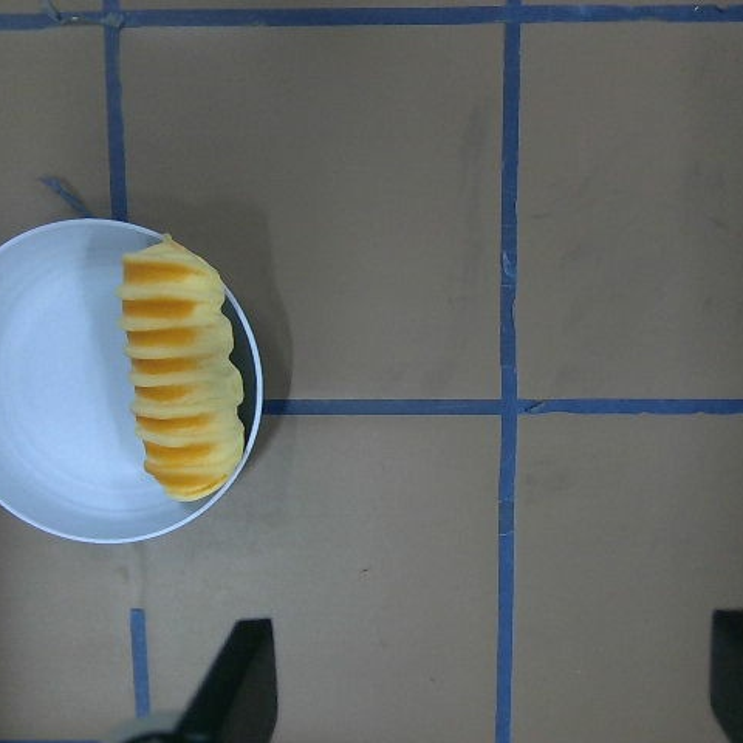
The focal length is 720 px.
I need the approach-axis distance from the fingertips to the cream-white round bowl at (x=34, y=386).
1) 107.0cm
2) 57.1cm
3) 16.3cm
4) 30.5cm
4
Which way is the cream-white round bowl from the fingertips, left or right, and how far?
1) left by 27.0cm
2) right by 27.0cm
1
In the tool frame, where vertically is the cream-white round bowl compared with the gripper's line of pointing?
up by 1.5cm
